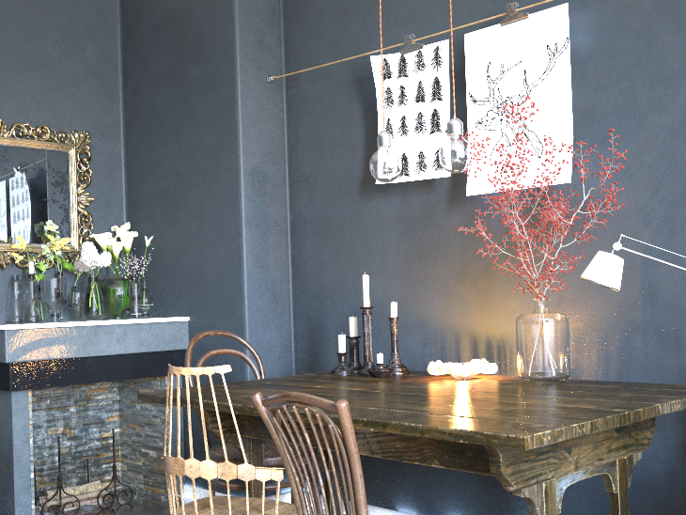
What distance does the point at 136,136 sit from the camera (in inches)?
187

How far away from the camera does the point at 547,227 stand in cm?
320

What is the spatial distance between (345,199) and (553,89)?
1206mm

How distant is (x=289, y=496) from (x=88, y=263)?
5.16 feet

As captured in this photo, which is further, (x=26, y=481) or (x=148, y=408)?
(x=148, y=408)

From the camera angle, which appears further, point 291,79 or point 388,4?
point 291,79

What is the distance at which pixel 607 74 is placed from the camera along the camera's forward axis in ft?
9.96

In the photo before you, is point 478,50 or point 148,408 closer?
point 478,50

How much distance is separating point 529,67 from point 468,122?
0.32 meters

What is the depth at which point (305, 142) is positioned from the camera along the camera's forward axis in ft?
13.7

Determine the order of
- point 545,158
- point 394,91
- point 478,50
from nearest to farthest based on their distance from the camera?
point 545,158 → point 478,50 → point 394,91

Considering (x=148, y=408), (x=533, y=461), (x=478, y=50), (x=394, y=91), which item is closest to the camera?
(x=533, y=461)

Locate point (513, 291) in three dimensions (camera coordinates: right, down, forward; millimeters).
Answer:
(667, 135, 3295)

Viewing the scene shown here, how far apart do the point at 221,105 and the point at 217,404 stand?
2.01 meters

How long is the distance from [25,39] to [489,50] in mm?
2591

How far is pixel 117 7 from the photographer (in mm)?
4881

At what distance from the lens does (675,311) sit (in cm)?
285

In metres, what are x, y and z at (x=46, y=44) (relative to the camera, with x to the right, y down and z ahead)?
(-1.63, -1.17, 4.55)

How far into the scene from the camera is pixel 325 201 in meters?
4.06

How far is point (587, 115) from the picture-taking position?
3.09 m

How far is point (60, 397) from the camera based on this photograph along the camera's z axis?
442 centimetres

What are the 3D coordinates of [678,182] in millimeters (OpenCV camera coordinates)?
(1118, -248, 2849)

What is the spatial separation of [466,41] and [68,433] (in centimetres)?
289
